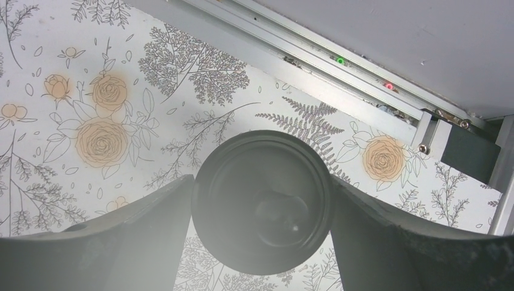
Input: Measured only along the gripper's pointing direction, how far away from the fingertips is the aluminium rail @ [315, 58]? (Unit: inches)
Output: 6in
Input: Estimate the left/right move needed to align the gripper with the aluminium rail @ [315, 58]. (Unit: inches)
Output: Right: 2in
